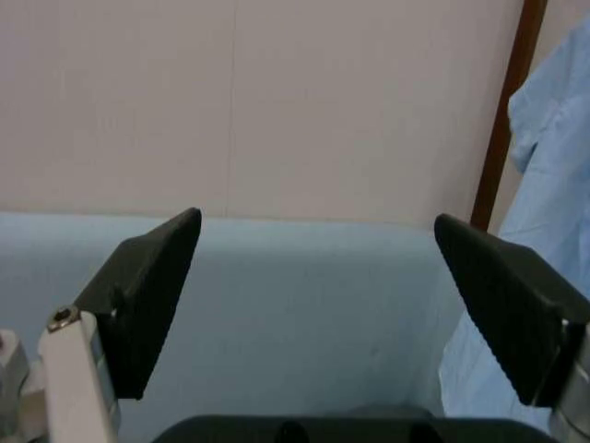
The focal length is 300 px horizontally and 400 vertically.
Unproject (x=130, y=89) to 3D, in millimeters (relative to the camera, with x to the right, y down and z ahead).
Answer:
(-341, -209, 625)

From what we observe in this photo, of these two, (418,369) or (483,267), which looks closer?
(483,267)

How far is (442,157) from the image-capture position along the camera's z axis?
0.86 meters

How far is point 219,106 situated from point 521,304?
672mm

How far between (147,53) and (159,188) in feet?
0.71

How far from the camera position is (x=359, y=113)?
0.77 m

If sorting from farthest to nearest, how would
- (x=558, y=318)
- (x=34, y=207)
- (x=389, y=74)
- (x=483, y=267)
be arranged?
(x=389, y=74) → (x=34, y=207) → (x=483, y=267) → (x=558, y=318)

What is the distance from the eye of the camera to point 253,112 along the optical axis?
700mm

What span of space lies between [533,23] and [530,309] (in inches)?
36.43

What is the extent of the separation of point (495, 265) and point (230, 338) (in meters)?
0.63

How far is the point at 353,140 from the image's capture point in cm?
78.1

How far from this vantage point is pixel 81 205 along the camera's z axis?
0.65m

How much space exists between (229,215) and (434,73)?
60.9 cm

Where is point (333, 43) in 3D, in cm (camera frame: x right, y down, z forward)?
(9.6, -31.9, 71.0)

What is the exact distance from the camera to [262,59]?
679 millimetres

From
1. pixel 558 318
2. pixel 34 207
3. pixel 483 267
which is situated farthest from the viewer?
pixel 34 207

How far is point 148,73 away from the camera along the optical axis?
0.63 m

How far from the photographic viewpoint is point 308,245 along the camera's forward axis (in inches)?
28.23

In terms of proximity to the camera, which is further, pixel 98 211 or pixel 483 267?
pixel 98 211

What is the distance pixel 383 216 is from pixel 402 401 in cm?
40.6

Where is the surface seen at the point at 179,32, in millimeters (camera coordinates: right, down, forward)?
(-238, -299, 624)

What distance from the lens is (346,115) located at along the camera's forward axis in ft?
2.49

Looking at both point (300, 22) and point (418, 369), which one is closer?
point (300, 22)
